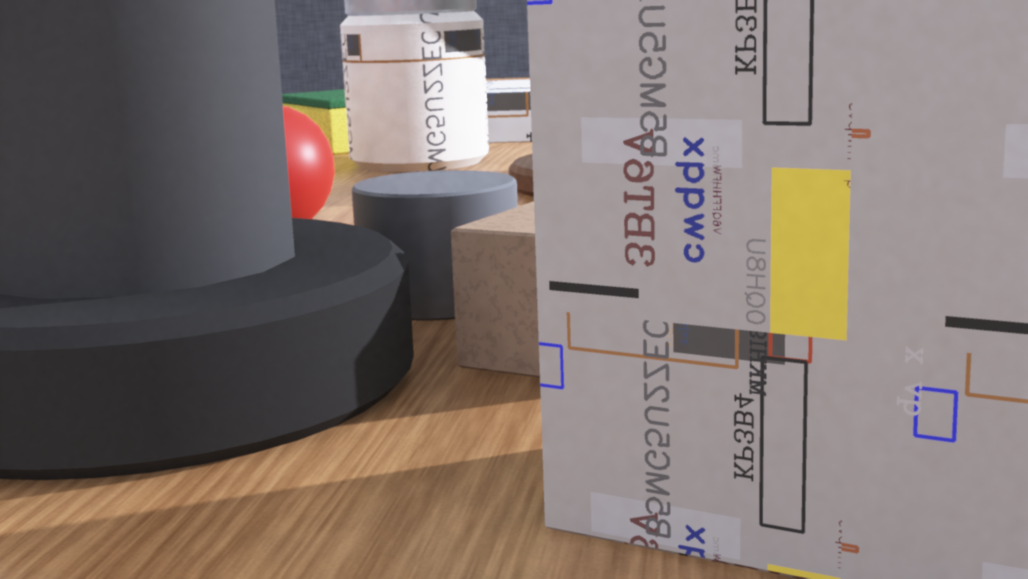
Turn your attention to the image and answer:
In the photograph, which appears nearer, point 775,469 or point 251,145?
point 775,469

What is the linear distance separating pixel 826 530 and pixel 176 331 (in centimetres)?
14.3

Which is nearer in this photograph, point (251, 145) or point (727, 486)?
point (727, 486)

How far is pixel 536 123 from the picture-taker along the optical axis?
22.2 cm

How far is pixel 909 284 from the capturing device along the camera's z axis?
0.641 feet

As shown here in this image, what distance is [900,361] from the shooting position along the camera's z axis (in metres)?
0.199

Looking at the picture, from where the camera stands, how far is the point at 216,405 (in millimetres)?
277

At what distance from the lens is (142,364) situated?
268mm

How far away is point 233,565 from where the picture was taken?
0.756ft

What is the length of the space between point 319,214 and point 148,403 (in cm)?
34.1

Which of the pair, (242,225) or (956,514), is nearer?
(956,514)

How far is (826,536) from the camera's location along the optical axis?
21.2 cm

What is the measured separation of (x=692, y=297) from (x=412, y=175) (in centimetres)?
23.2

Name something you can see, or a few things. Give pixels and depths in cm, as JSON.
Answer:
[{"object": "jar", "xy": [414, 84], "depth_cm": 72.6}]

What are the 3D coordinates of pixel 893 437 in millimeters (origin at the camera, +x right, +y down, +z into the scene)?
(61, 24, 202)

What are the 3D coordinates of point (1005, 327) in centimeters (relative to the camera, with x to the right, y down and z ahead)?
(7.5, 0.6, 18.9)

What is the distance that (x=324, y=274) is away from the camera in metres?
0.309

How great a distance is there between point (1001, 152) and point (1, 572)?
0.188 m
